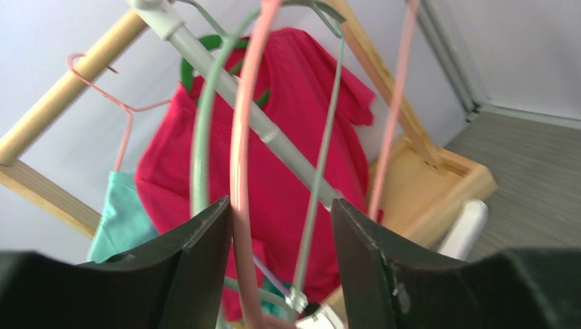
**Question:** Which way is the teal garment at pixel (126, 229) from the gripper, left or right? Tell me briefly.
**Answer:** My answer: left.

**Question:** If the end effector travels 5 inches straight along where it's pointed, does it stop short of the teal garment at pixel (126, 229)? Answer yes or no.
**Answer:** No

